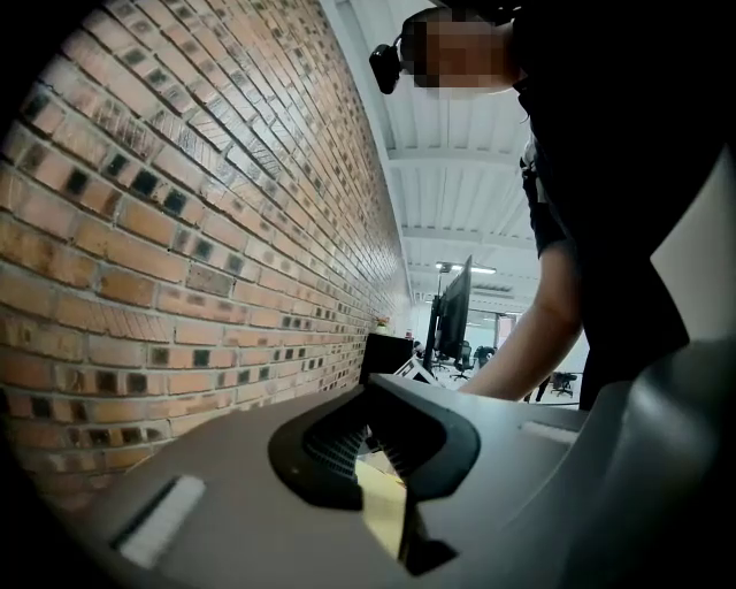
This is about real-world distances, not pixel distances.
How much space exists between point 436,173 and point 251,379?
96.41 inches

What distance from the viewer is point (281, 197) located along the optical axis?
1.569 feet

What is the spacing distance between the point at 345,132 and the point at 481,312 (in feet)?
19.630

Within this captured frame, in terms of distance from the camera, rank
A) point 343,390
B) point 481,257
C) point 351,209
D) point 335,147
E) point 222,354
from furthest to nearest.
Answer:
point 481,257 → point 351,209 → point 335,147 → point 222,354 → point 343,390

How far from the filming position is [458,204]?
218.2cm

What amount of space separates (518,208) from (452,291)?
191.4cm

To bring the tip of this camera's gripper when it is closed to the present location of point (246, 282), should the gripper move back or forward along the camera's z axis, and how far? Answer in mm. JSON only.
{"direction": "forward", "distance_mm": 307}

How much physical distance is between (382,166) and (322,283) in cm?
130.6

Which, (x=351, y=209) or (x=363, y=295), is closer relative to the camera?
(x=351, y=209)

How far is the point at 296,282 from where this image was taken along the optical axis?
2.004ft

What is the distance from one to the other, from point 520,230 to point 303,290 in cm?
344.0

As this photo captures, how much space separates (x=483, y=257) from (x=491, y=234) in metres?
0.844

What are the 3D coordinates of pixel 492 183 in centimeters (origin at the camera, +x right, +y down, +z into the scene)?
(152.3, -132.8, 165.0)

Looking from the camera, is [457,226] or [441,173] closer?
[441,173]

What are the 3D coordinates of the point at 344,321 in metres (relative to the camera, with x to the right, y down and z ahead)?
(-0.149, 0.186, 1.067)

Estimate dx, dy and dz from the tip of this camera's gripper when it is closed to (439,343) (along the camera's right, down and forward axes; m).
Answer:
(0.615, 0.397, 1.303)

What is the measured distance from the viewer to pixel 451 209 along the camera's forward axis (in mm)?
2343

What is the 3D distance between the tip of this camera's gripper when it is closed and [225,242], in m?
0.456

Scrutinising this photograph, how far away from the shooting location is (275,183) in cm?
44.3

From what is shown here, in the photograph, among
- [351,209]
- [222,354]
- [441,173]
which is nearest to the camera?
[222,354]

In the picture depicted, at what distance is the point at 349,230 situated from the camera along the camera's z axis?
0.970 meters

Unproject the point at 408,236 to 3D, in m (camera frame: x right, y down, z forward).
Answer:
(0.733, -1.003, 3.013)

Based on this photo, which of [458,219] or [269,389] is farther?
[458,219]

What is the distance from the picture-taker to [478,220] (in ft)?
7.871

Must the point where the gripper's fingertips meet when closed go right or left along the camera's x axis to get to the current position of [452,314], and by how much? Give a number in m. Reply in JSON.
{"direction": "right", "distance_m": 0.643}

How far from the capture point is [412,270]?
172.17 inches

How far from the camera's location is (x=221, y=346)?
1.154ft
